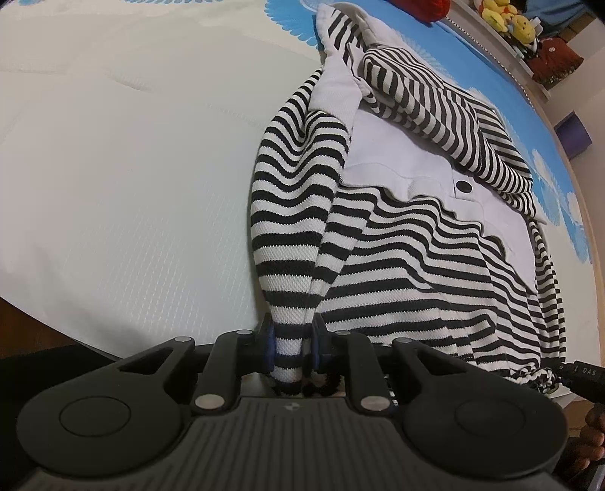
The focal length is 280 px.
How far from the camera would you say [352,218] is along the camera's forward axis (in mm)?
200

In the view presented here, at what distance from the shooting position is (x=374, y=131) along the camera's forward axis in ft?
0.83

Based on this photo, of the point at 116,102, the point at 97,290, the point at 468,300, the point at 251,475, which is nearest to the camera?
the point at 251,475

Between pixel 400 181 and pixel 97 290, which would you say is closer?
pixel 97 290

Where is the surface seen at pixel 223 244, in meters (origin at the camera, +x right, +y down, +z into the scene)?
(-0.046, -0.005, 0.175)

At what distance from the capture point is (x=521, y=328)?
259 mm

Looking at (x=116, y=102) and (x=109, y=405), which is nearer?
(x=109, y=405)

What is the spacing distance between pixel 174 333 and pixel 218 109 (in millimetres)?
176

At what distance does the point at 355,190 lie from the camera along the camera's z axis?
217 mm

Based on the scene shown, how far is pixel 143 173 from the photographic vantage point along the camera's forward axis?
168 mm

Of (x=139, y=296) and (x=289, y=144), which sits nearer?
(x=139, y=296)

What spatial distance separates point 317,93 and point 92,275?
218 mm

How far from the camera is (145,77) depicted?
0.19m

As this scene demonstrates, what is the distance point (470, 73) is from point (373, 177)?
67.5cm

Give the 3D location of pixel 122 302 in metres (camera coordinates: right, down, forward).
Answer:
(-0.103, 0.030, 0.141)

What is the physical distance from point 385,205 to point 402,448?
20.8 cm

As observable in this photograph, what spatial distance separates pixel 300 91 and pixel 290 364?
219 mm

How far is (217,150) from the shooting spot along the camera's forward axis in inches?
7.63

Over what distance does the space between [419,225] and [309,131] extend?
0.391 feet

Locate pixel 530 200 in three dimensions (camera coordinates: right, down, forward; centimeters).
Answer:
(39.1, -8.6, 33.9)

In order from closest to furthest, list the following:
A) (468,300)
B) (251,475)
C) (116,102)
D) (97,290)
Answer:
(251,475)
(97,290)
(116,102)
(468,300)

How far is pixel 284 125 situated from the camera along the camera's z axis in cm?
20.2

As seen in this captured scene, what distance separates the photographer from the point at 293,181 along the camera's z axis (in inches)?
7.29
